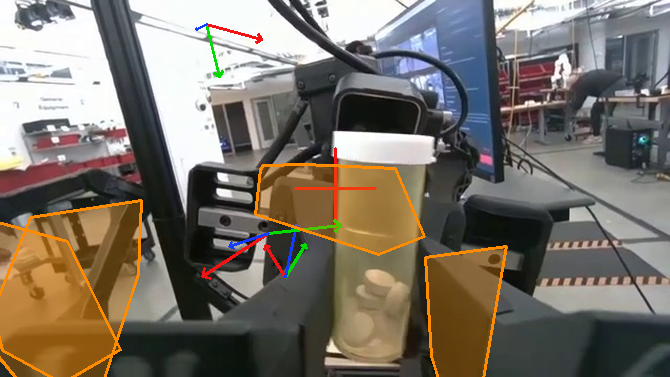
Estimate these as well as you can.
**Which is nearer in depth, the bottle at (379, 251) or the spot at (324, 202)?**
bottle at (379, 251)

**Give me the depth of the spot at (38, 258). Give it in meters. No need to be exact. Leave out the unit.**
2.3

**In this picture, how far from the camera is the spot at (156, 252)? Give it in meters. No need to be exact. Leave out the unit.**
3.3

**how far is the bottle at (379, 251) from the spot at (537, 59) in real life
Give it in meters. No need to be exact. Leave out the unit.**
5.8

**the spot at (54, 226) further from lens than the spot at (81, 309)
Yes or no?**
Yes.

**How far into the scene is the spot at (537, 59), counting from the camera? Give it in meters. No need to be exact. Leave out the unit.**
4.8

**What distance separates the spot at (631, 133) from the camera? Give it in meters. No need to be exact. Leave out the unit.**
3.9

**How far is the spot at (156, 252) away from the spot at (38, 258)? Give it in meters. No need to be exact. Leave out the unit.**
1.0

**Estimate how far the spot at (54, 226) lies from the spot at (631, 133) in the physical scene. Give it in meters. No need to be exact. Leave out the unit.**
5.7

